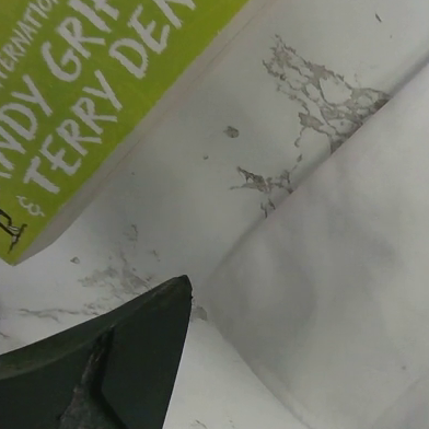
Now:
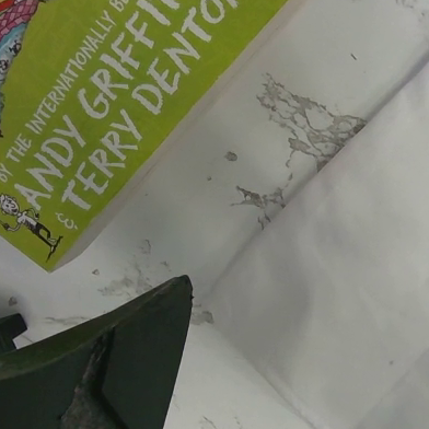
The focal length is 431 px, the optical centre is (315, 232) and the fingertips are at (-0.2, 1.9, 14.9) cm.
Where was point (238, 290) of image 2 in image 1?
[235, 284]
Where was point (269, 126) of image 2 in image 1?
[277, 98]
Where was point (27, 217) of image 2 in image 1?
out of view
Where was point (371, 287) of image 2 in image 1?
[386, 285]
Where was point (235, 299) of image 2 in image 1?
[233, 294]
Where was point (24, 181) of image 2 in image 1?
out of view
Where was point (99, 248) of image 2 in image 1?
[76, 234]
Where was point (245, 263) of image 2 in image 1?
[244, 255]
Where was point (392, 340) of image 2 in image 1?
[405, 344]
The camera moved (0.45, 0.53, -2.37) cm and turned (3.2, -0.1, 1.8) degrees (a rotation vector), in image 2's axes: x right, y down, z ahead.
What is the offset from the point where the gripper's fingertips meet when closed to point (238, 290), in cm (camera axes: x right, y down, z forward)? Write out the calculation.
Same point in image 1: (235, 284)
Lens distortion: small
Without the rotation = (235, 284) rotated by (-3.2, 0.1, -1.8) degrees = (237, 311)
Parallax in y = 311 - 290 = 21 px
Pixels from centre = 311 - 232 = 79 px
Depth = (focal length · move down - pixels from centre · move ahead) / parallax = (431 · 0.53 - 79 · (-2.37)) / 21 = (228.43 - (-187.23)) / 21 = 415.66 / 21 = 19.8 cm
Right of the camera = (x - centre x) · depth / focal length = (238 - 315) · 19.8 / 431 = -3.5 cm
Down from the camera = (y - centre y) · depth / focal length = (290 - 232) · 19.8 / 431 = 2.7 cm
From the fingertips = (right, down, depth) - fingertips = (-3.5, 2.7, 19.8) - (-0.2, 1.9, 14.9) = (-3.3, 0.8, 4.9) cm
Between the fingers? no
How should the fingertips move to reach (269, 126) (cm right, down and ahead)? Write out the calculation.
Same point in image 1: (277, 98)
Lens distortion: small
Without the rotation = (277, 98) rotated by (-3.2, 0.1, -1.8) degrees = (275, 125)
Parallax in x = 275 - 269 = 6 px, too small to triangulate
Depth ≈ 18.3 cm
Right of the camera = (x - centre x) · depth / focal length = (269 - 315) · 18.3 / 431 = -2.0 cm
Down from the camera = (y - centre y) · depth / focal length = (126 - 232) · 18.3 / 431 = -4.5 cm
From the fingertips = (right, down, depth) - fingertips = (-2.0, -4.5, 18.3) - (-0.2, 1.9, 14.9) = (-1.8, -6.4, 3.4) cm
Between the fingers? no
